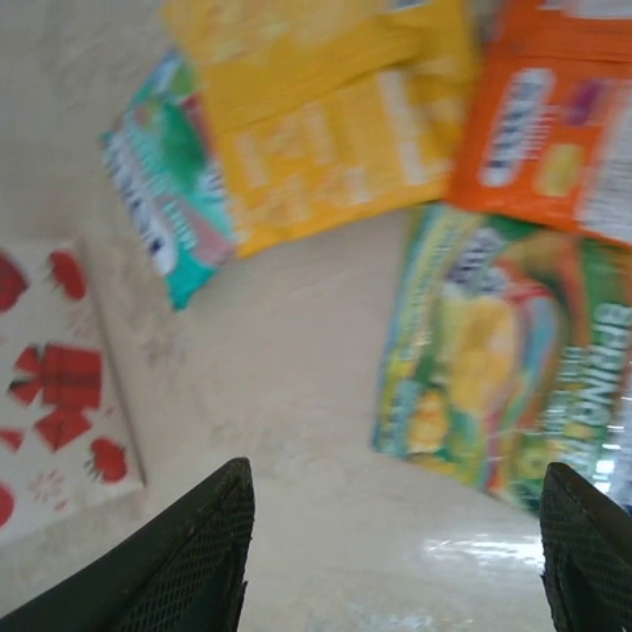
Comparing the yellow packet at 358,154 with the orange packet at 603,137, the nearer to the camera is the orange packet.
